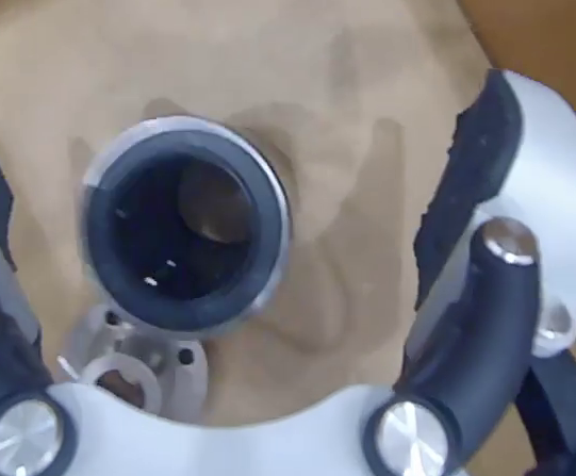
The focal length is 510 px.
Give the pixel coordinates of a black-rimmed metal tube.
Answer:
(182, 231)

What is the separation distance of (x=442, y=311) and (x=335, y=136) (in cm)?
10.5

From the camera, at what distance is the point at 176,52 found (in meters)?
0.173

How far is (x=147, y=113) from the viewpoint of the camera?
0.585 feet

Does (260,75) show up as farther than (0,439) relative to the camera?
Yes

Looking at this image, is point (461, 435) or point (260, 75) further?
point (260, 75)

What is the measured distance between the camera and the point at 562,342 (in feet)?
0.284

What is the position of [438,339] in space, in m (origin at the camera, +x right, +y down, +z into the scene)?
(0.021, 0.014, 0.081)

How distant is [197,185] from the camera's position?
0.592 feet

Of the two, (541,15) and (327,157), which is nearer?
(541,15)

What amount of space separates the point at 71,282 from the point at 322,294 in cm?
9.2

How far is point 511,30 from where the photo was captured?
0.150m

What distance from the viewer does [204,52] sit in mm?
172

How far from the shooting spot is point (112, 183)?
0.125 metres

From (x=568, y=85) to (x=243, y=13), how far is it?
0.105 m

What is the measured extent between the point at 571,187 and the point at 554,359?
0.027 meters

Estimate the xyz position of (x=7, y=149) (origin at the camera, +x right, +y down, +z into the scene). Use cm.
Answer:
(-10.8, -3.1, 18.3)

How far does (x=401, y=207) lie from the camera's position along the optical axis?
184mm
